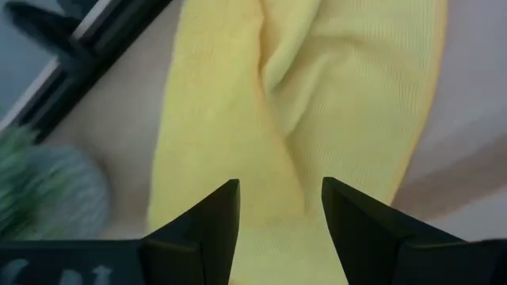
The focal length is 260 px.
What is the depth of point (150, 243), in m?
0.036
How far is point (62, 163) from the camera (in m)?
0.182
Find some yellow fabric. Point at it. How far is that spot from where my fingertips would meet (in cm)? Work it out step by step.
Where the fingertips would meet: at (279, 190), depth ≈ 11.0 cm
Yellow fabric: at (299, 90), depth ≈ 16.7 cm
Ahead = object depth − fingertip depth = 16.7 − 11.0 = 5.7 cm
Right of the fingertips ≈ 1.8 cm
Down from the fingertips ≈ -5.5 cm
Total distance = √(ahead² + right² + down²) = √(5.7² + 1.8² + (-5.5)²) = 8.1 cm
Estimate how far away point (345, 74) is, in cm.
16.1
